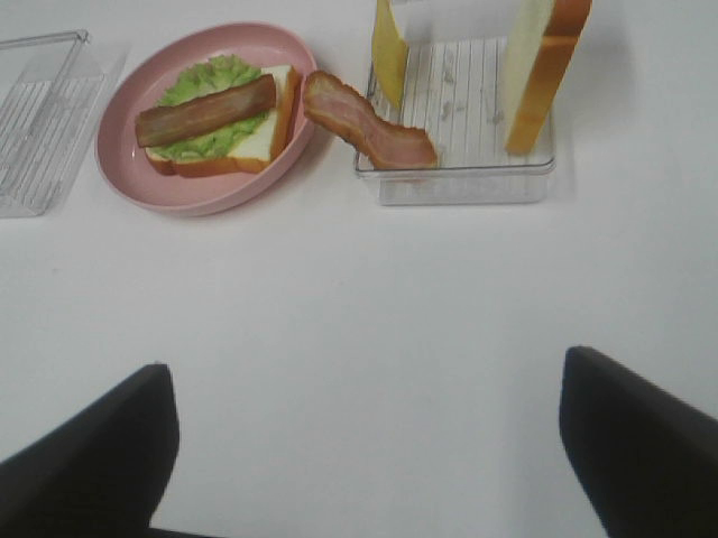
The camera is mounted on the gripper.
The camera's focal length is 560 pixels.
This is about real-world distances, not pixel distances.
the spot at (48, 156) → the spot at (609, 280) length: 49.8cm
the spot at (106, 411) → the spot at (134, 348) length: 34.4cm
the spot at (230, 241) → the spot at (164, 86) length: 19.4cm
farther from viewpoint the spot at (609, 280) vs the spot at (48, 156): the spot at (48, 156)
